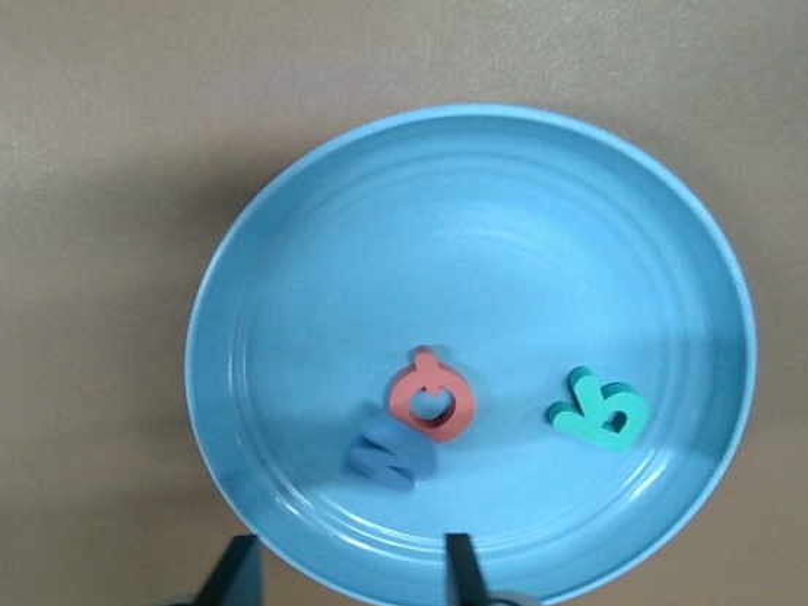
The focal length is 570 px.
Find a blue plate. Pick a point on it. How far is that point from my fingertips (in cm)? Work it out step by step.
Where the fingertips would meet: at (351, 558), depth ≈ 16.4 cm
Blue plate: at (510, 240), depth ≈ 19.6 cm
Ahead = object depth - fingertip depth = 19.6 - 16.4 = 3.2 cm
Right of the fingertips ≈ 5.3 cm
Down from the fingertips ≈ -9.9 cm
Total distance = √(ahead² + right² + down²) = √(3.2² + 5.3² + (-9.9)²) = 11.7 cm
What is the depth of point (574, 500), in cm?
23.1
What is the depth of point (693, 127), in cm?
18.4
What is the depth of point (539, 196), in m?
0.187
